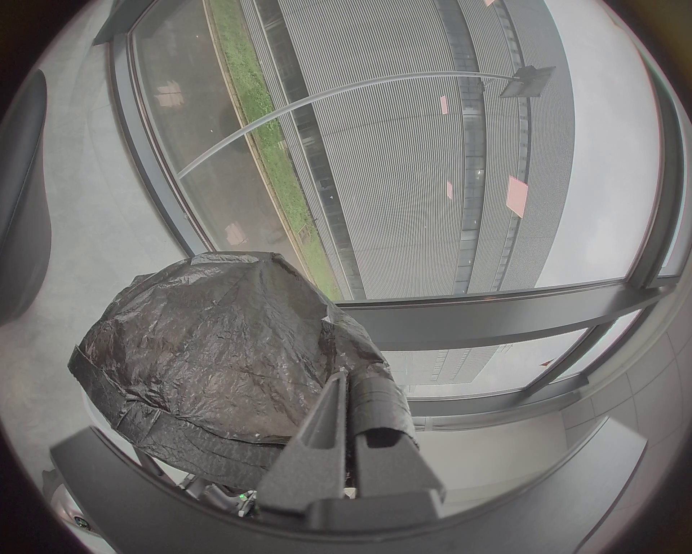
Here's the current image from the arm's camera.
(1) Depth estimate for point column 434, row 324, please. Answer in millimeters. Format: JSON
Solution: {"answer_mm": 596}
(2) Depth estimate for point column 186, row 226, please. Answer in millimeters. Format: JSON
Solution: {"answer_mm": 535}
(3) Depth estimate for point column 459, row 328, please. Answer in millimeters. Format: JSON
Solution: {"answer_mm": 562}
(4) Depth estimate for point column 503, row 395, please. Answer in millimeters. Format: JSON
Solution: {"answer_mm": 1328}
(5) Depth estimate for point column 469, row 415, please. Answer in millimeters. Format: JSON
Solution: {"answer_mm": 1413}
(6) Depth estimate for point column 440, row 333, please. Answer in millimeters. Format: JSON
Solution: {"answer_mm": 569}
